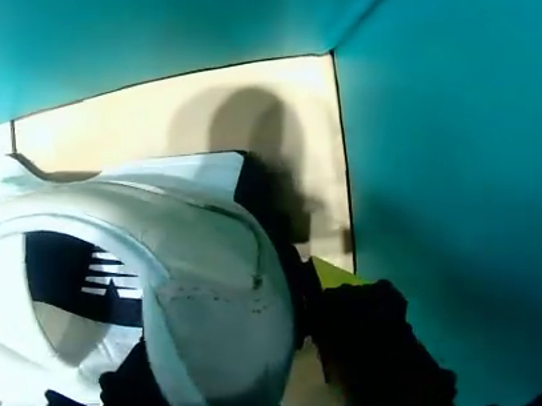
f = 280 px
### Calculate the distance from pixel (169, 100) to pixel (352, 199). Use cm. Answer in JSON.
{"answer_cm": 11.1}

### What distance is there between pixel (408, 80) and pixel (81, 176) (cm)? Answer in JSON.
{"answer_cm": 16.7}

### Does the camera see pixel (352, 199) at a greater distance than pixel (408, 80)? Answer in JSON.
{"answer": true}

### At what distance from the camera does pixel (306, 208) appear (cm)? Answer in JSON.
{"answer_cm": 15.3}

### distance from camera to pixel (81, 176) (cm)? Answer in JSON.
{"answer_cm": 13.6}

